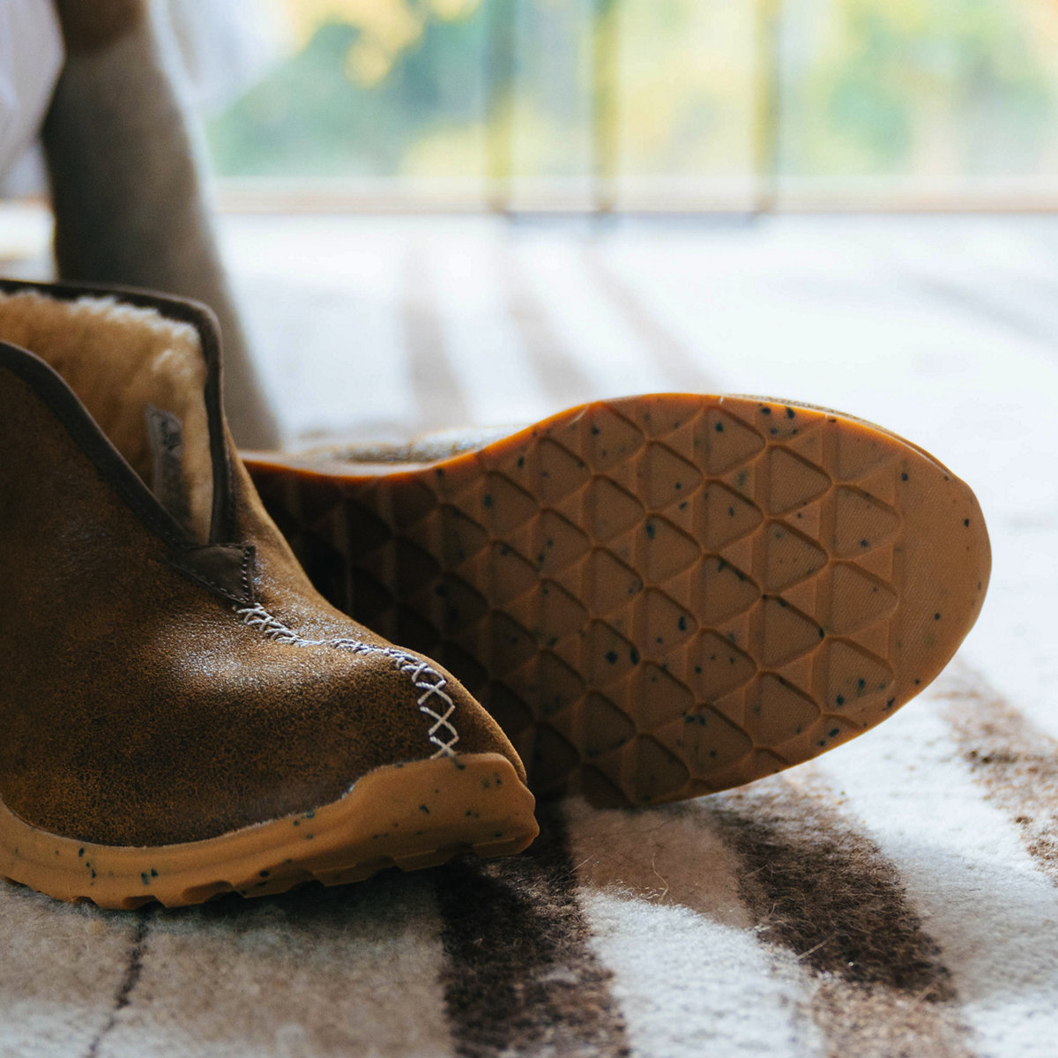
| the brown suede boot near (656, 578) span across | 11.2 centimetres |
| distance camera to the brown suede boot near (656, 578) | 52.5 centimetres |
